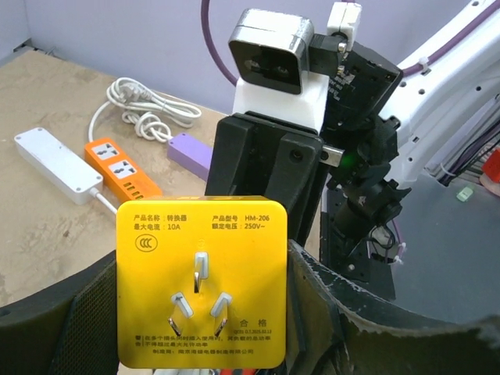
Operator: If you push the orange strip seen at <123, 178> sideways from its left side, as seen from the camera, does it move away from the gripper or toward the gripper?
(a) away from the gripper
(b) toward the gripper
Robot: b
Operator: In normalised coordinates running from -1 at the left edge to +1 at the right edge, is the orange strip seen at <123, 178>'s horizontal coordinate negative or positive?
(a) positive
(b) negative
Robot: b
